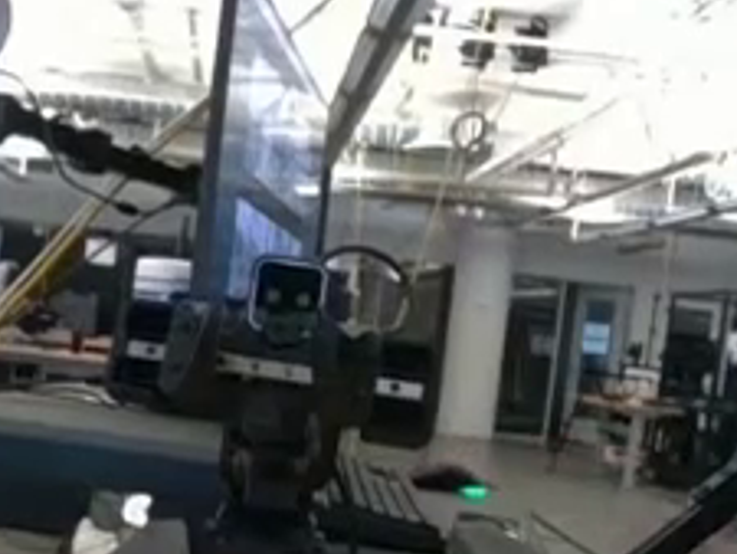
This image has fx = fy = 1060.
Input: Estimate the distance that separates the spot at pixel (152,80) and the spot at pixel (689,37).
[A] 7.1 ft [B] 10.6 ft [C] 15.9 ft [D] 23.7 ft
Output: A
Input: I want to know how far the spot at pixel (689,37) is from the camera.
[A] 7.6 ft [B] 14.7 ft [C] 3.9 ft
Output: B
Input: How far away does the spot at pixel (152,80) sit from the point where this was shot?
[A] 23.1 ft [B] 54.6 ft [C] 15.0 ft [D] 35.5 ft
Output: C
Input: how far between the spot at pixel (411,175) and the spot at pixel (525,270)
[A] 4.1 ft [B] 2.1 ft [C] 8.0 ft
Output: B
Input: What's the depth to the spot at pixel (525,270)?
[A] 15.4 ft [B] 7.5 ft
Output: A
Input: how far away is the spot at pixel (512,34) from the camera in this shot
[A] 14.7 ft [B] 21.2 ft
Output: A
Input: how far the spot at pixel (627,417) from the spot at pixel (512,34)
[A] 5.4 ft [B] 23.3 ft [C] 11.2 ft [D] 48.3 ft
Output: A
